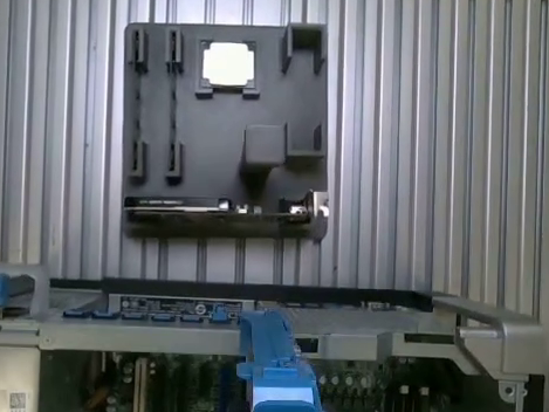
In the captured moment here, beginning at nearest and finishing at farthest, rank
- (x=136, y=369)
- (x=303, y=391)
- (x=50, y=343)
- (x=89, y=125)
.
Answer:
1. (x=303, y=391)
2. (x=50, y=343)
3. (x=136, y=369)
4. (x=89, y=125)

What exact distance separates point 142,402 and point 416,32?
469 mm

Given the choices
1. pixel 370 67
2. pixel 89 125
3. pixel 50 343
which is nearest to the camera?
pixel 50 343

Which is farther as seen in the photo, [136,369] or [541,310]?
[541,310]

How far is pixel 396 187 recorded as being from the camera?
1.615 feet

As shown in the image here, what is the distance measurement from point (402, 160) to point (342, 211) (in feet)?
0.269

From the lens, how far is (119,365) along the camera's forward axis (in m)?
0.424

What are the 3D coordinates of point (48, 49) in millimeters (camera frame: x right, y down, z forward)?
(-228, -158, 459)

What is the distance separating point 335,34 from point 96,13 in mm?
246

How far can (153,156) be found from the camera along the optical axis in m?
0.453

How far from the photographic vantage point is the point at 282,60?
477mm

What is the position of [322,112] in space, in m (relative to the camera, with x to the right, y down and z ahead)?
(0.048, -0.094, 0.479)

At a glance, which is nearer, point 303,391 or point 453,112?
point 303,391

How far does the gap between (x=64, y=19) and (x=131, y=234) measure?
0.228m

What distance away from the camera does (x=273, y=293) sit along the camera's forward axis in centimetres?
45.3

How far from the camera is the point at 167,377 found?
0.434 m

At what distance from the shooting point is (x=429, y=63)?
0.503m

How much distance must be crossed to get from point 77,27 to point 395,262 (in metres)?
0.403

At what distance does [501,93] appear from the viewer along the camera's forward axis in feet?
1.672

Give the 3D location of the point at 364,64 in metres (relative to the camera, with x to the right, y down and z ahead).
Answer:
(0.093, -0.146, 0.496)

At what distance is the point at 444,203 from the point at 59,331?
38.7cm

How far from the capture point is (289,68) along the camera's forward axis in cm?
47.9
